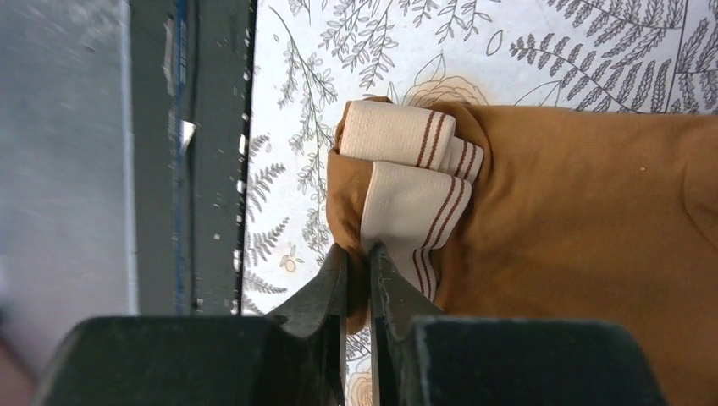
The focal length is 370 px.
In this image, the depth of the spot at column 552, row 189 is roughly 12 cm.
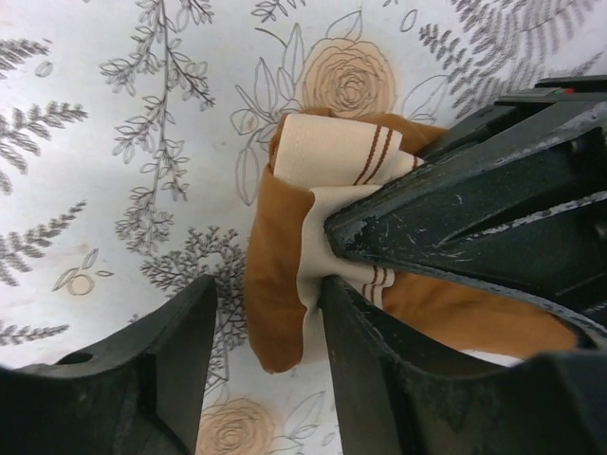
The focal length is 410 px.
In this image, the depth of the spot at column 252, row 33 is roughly 14 cm.
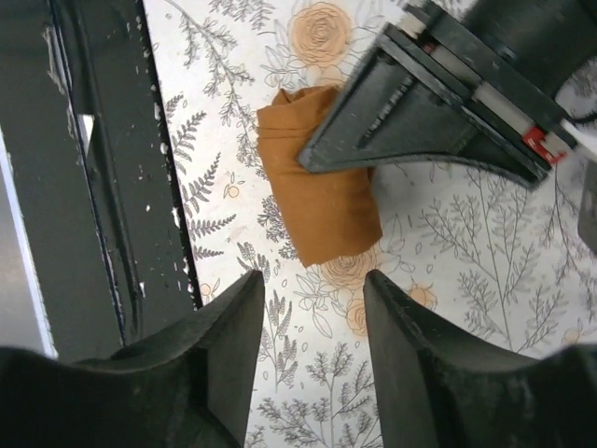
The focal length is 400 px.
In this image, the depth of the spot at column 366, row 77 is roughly 20 cm.
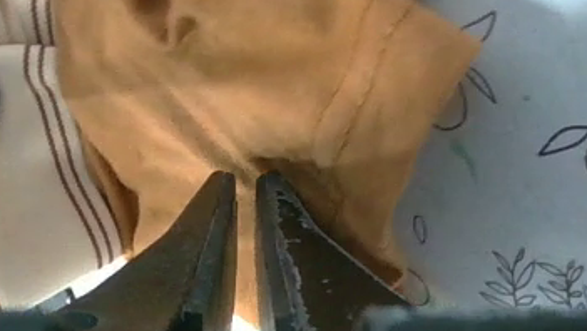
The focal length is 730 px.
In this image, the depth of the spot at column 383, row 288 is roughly 9 cm.
